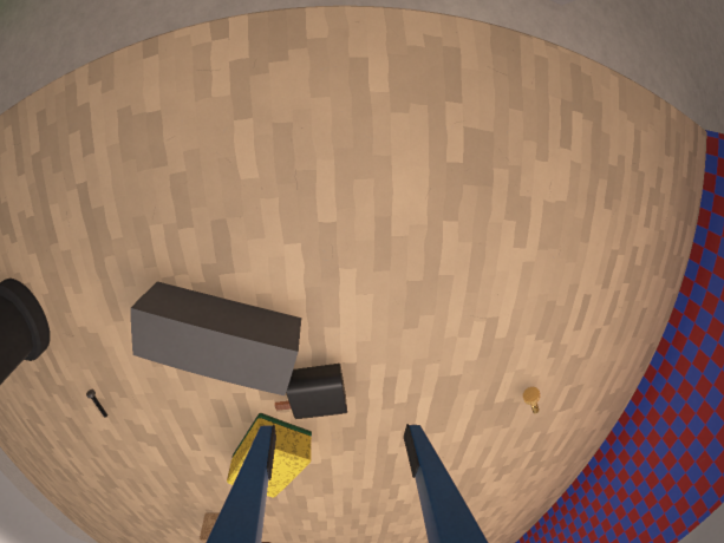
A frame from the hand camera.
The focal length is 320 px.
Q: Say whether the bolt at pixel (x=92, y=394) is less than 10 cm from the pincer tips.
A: no
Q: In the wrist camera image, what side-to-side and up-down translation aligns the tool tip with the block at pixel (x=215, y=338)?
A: The horizontal and vertical correction to target the block at pixel (x=215, y=338) is 7.5 cm left and 0.2 cm up.
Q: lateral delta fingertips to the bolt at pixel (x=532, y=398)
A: Measured sideways from the fingers, the position of the bolt at pixel (x=532, y=398) is 20.3 cm right.
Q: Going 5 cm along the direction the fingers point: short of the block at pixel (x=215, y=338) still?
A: yes
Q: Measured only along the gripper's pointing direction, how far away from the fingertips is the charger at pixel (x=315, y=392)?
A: Along where the gripper points, the separation between its tips and the charger at pixel (x=315, y=392) is 8.9 cm.
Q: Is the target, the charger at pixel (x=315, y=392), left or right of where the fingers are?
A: To bring the tool in line with the charger at pixel (x=315, y=392), nudge it left.
